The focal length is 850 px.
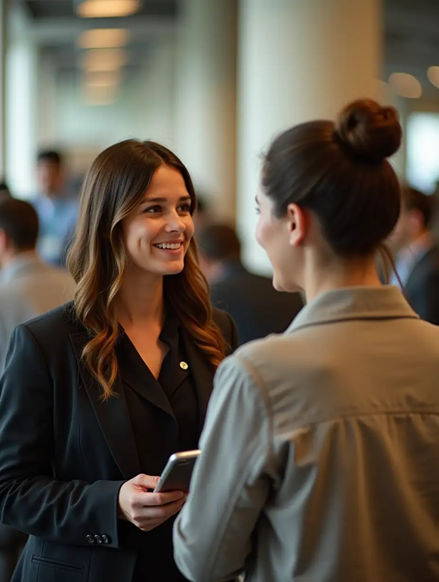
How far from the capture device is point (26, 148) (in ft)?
52.9

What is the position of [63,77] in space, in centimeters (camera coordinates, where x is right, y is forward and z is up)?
(-512, 2780, 703)

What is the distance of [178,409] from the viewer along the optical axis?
2.12m

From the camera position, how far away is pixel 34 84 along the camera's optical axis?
687 inches

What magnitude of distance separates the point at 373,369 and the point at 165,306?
103 cm

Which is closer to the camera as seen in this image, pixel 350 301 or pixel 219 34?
pixel 350 301

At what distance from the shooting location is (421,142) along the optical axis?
25.3 m

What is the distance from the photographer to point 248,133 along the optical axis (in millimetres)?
7152

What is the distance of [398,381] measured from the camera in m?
1.43

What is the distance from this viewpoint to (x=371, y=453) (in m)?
1.41

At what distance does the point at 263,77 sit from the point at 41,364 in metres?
5.21

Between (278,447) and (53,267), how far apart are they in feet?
9.27

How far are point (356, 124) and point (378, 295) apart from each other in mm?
303

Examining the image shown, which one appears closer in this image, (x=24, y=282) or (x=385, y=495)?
(x=385, y=495)

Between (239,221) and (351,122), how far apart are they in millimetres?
7551

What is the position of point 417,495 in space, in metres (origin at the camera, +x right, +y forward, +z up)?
(0.34, 1.45, -0.35)

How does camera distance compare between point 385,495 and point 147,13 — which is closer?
point 385,495

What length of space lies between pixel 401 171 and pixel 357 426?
21.7 metres

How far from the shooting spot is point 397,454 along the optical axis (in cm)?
143

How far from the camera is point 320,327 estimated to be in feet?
4.78

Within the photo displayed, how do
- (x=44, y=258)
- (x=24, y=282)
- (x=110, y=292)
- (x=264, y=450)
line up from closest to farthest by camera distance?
(x=264, y=450) < (x=110, y=292) < (x=24, y=282) < (x=44, y=258)

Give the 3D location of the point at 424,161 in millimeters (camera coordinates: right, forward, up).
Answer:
(6131, 25359, 3891)

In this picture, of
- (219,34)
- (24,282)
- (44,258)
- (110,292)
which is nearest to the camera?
(110,292)
